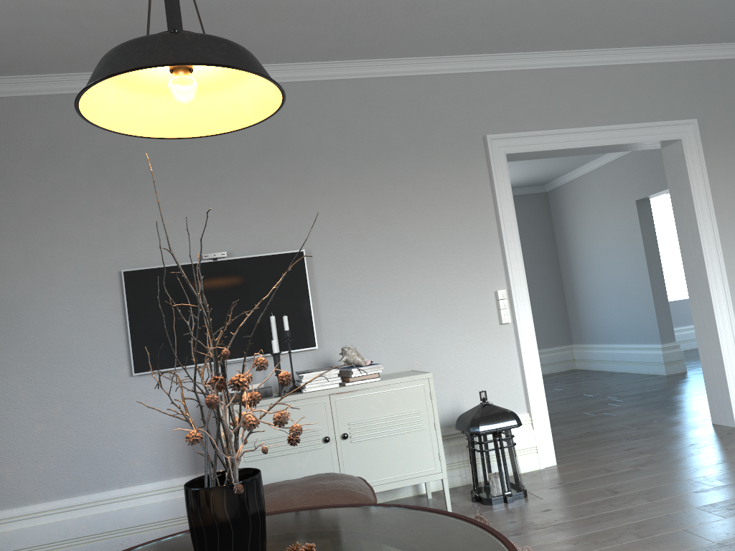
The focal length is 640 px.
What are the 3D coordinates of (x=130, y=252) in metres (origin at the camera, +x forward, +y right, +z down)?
(3.71, -1.38, -0.11)

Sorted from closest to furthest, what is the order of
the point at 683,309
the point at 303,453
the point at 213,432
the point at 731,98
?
the point at 303,453 < the point at 213,432 < the point at 731,98 < the point at 683,309

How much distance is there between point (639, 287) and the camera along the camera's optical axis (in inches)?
303

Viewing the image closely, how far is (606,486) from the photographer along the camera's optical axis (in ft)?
11.5

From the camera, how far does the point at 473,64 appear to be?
14.0 ft

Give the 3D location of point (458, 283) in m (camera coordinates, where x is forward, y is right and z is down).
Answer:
(4.12, 0.59, 0.08)

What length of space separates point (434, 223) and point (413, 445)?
57.1 inches

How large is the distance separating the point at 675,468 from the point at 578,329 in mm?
5650

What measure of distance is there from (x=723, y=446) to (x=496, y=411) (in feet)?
5.23

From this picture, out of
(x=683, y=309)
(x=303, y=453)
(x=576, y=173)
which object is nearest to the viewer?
(x=303, y=453)

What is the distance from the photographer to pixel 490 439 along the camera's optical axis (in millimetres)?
3519

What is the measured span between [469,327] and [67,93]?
2.82 m

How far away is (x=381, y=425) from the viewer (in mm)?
3386

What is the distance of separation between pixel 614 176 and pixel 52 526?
7.03 m

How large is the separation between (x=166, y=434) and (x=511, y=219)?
2.53 meters

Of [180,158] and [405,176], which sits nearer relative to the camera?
[180,158]

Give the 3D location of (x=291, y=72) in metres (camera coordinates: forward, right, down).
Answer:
(4.01, -0.48, -1.25)

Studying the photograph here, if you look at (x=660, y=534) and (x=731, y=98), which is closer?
(x=660, y=534)

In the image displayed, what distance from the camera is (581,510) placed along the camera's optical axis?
3172mm

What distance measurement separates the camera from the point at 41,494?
347cm

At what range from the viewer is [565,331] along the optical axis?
934 centimetres

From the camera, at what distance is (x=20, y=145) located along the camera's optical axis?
365 cm

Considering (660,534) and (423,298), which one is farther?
(423,298)
